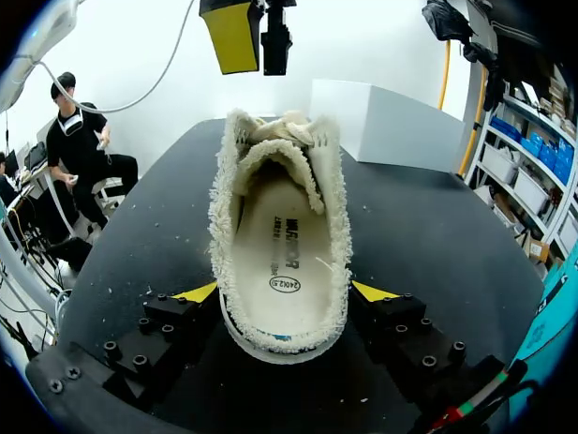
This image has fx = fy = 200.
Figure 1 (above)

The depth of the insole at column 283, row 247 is 125 mm.
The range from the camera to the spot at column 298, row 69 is 1105 mm.
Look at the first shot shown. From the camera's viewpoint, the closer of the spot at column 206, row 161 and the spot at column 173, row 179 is the spot at column 173, row 179.
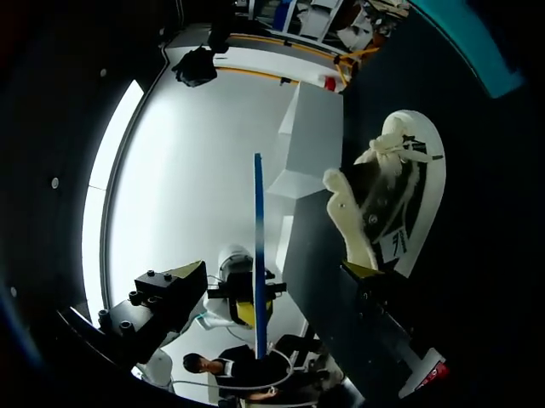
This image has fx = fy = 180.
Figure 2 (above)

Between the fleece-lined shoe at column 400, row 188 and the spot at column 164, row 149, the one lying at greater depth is the spot at column 164, row 149.
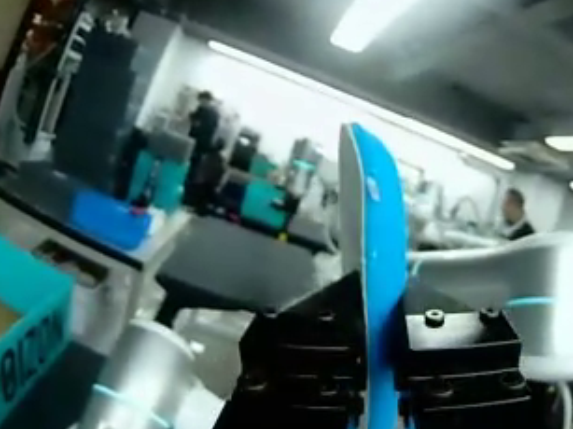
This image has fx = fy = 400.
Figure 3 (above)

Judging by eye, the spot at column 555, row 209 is 4669 mm from the camera.
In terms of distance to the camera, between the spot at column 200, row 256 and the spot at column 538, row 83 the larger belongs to the spot at column 538, row 83.
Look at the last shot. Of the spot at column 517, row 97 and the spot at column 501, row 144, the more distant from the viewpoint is the spot at column 501, row 144.
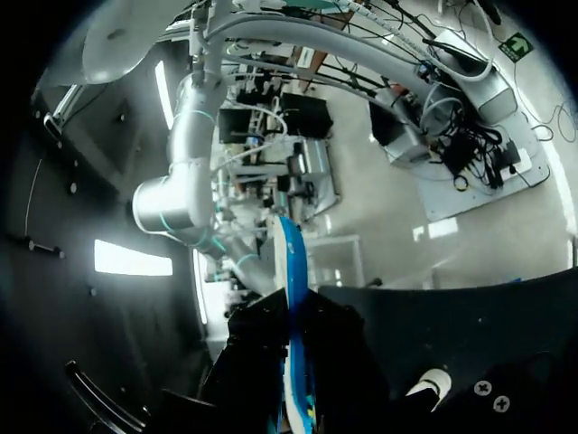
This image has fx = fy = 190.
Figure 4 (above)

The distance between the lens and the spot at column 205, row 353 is 4391 mm.
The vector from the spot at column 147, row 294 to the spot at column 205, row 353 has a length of 3107 mm.
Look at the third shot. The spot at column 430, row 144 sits 4851 mm from the camera.
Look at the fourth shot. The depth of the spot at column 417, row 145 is 687 mm.
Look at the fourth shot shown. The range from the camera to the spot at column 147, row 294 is 2719 mm.
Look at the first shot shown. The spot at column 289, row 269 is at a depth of 112 mm.
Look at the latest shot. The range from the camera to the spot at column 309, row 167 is 1853 mm.
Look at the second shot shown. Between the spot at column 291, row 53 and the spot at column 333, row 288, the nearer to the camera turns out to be the spot at column 333, row 288.
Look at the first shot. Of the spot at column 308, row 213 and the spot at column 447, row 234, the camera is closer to the spot at column 308, row 213.
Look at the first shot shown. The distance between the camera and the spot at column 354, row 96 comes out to 298 mm.
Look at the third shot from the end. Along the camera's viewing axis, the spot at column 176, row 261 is 1504 mm out.
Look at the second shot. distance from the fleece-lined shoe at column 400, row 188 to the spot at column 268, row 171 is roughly 1567 mm
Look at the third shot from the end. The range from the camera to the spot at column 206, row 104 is 1651 mm.
